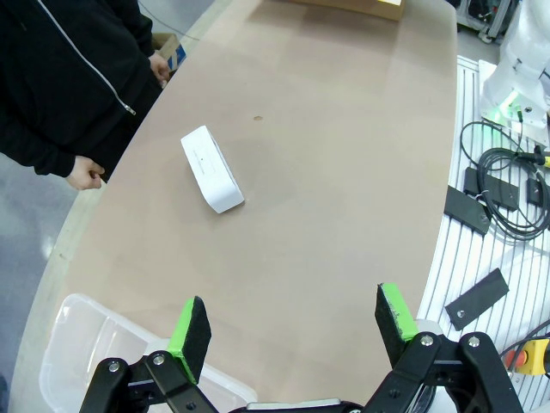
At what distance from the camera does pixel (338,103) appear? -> 547 mm
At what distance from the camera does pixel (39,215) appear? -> 1623 mm
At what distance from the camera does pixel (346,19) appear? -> 629 mm
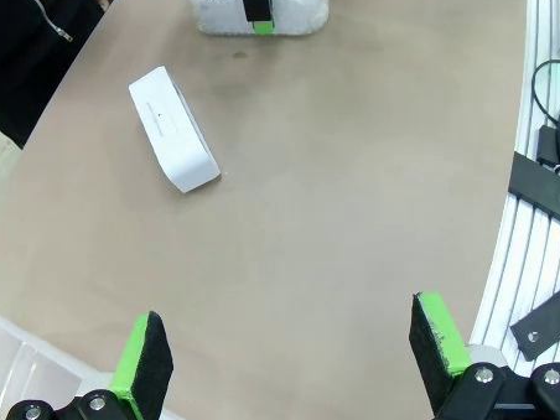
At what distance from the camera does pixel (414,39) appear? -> 531 mm
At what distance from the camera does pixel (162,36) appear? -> 572 mm
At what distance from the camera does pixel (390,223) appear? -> 467 mm
